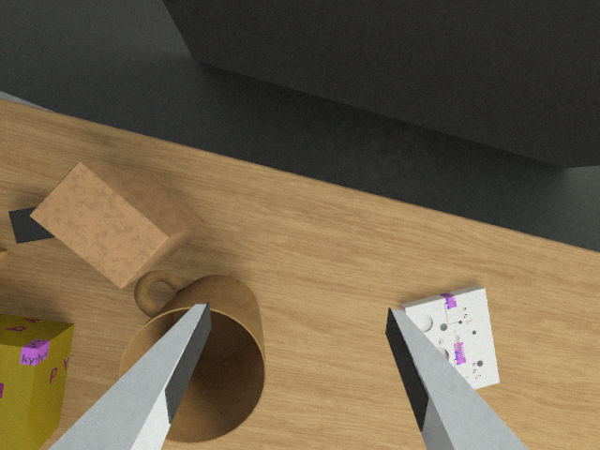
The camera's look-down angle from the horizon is 82°.
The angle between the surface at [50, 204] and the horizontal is 0°.
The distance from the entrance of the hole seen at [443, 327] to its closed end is 0.6 cm.
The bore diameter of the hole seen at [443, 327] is 0.9 cm.
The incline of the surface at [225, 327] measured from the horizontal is 0°.
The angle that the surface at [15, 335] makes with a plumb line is 0°.
